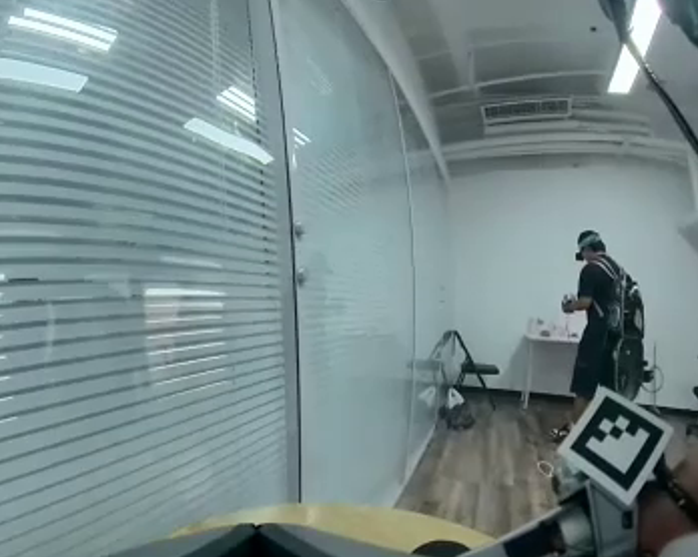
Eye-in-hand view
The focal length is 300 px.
Tell me the distance from the camera to pixel [117, 181]. (in metres) A rough figure will do. 0.28
From the camera, how far is pixel [506, 383] (metres)? A rough figure will do. 3.10
Distance from pixel [137, 413] to pixel [506, 383] (metres)? A rough figure will do. 3.53
Between pixel [137, 413] and pixel [63, 185], which is nearer the lens? pixel [63, 185]
So how far away from us is pixel [181, 287] in this picture (metres)? A rough figure will do. 0.35
What's farther from the viewpoint: pixel [205, 221] or pixel [301, 281]? pixel [301, 281]
